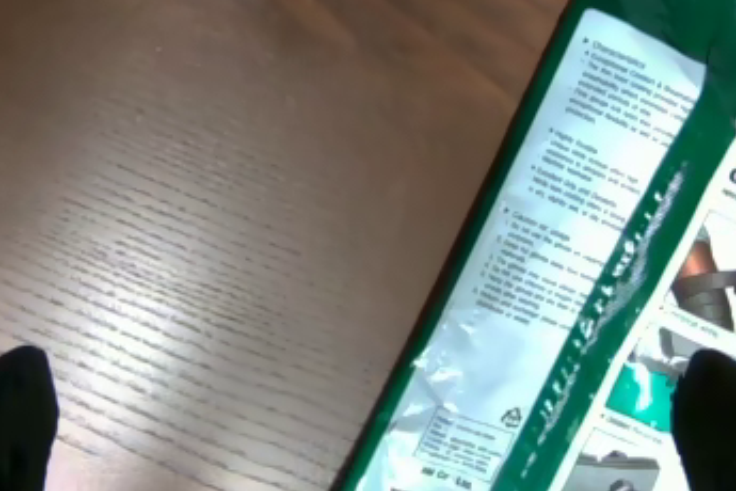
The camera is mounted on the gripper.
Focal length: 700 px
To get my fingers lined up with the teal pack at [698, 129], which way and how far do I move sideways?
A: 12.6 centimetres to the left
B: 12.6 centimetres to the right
B
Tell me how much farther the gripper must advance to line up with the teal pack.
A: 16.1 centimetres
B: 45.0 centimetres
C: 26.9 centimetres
A
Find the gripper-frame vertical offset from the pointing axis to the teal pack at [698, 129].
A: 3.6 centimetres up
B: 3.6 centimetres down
B
